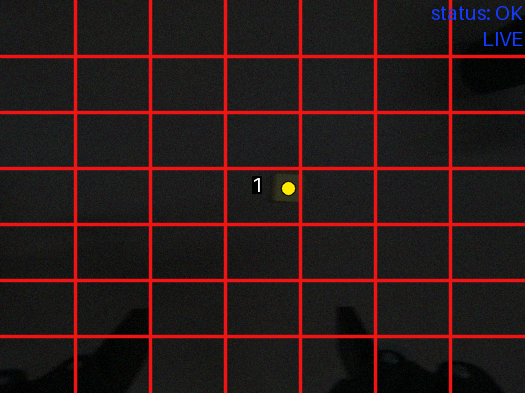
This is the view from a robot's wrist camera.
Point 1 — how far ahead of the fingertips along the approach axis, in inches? 16.0 inches
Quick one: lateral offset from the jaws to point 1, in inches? right by 2.2 inches
